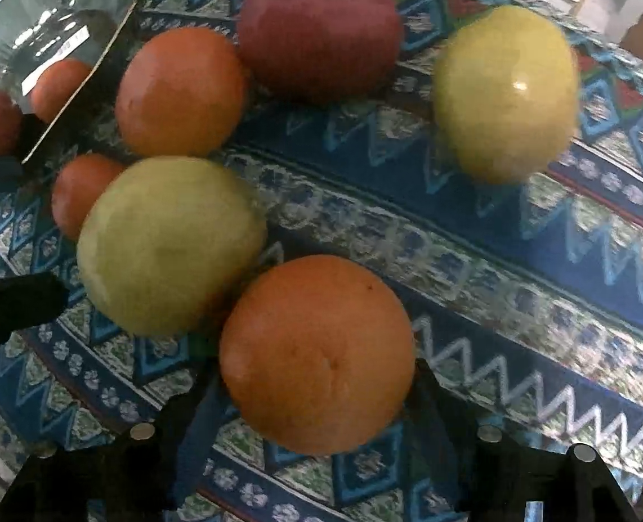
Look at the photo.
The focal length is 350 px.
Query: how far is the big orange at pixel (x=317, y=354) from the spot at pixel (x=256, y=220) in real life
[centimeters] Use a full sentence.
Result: The distance from the spot at pixel (x=256, y=220) to the big orange at pixel (x=317, y=354) is 5.5 cm.
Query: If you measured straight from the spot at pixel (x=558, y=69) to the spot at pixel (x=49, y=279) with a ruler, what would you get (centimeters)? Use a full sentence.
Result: The distance separating the spot at pixel (x=558, y=69) and the spot at pixel (x=49, y=279) is roughly 18.4 cm.
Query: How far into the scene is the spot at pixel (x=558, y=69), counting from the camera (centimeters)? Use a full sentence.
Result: Seen from the camera, the spot at pixel (x=558, y=69) lies at a depth of 8.9 cm.
